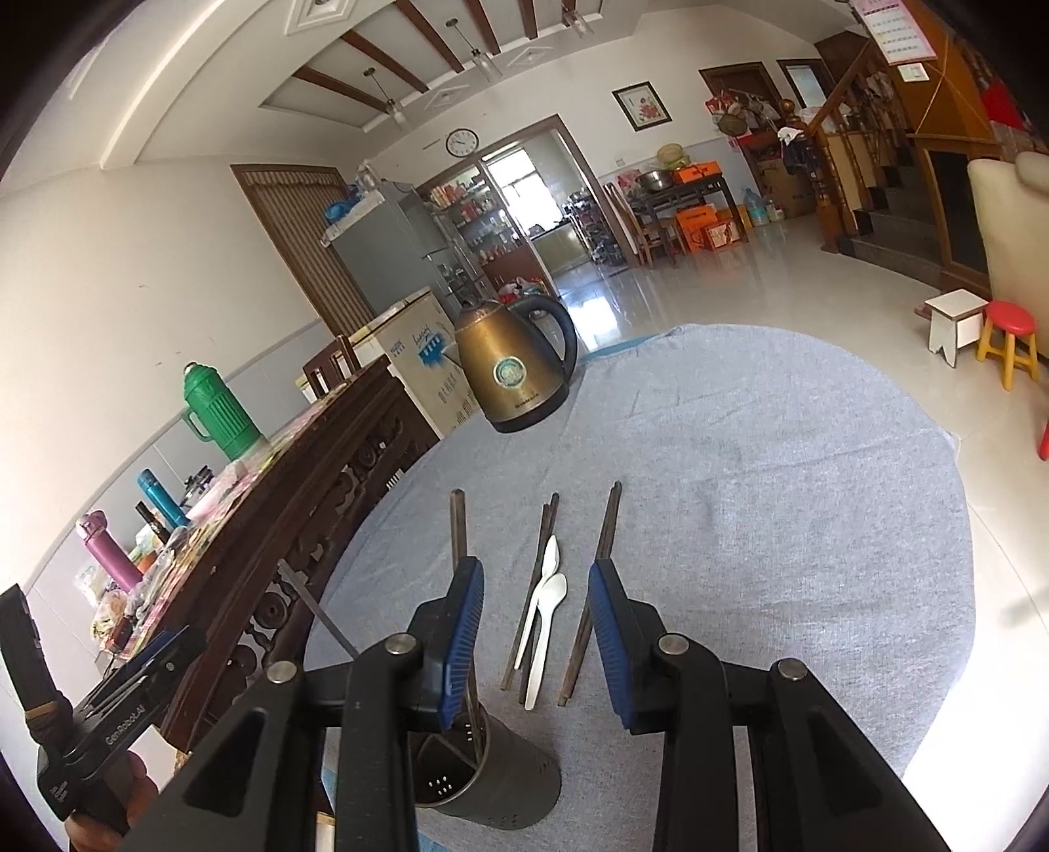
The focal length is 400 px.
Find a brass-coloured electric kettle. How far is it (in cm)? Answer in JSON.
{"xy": [515, 374], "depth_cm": 63.3}
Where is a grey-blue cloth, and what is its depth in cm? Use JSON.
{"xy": [792, 513], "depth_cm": 29.4}
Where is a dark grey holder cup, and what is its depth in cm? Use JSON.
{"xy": [515, 785], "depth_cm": 17.6}
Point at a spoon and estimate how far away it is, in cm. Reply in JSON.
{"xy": [555, 587], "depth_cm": 36.7}
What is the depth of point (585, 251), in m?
4.384
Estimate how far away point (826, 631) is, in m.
0.204
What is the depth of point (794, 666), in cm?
6.5
